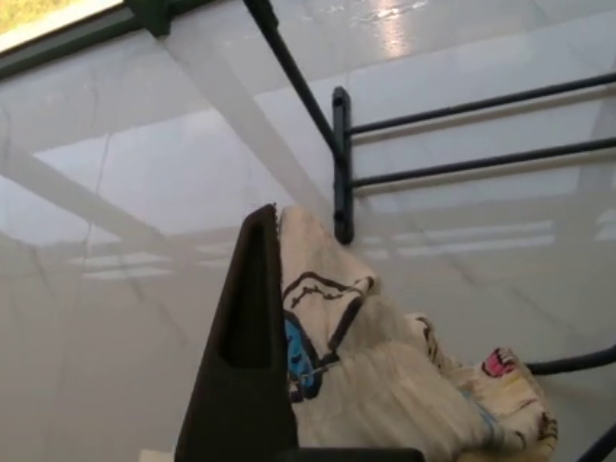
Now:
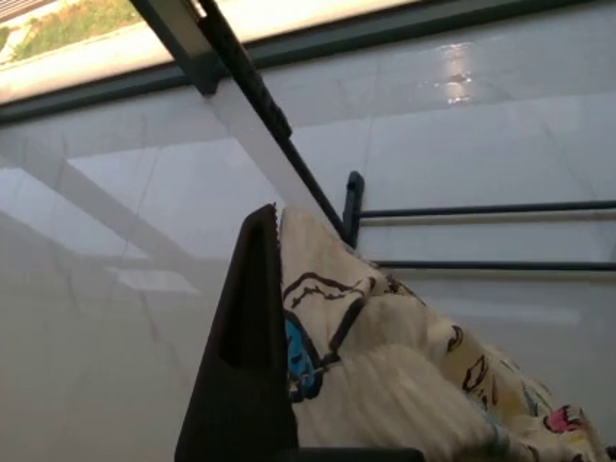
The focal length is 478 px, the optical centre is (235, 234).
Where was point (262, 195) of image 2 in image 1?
[239, 128]
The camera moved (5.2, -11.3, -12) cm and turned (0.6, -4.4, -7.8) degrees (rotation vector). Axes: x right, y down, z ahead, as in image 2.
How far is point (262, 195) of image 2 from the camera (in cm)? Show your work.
Same point in image 1: (239, 128)
Lens distortion: small
Corrected for the turn = (239, 128) rotated by (-0.6, 4.4, 7.8) degrees = (290, 137)
Parallax in y = 137 - 195 = -58 px
Pixels from centre = 137 - 234 = -97 px
Depth = (focal length · move down - pixels from centre · move ahead) / parallax = (478 · (-11.3) - (-97) · (-12)) / (-58) = (-5401.4 - 1164) / (-58) = -6565.4 / (-58) = 113.2 cm
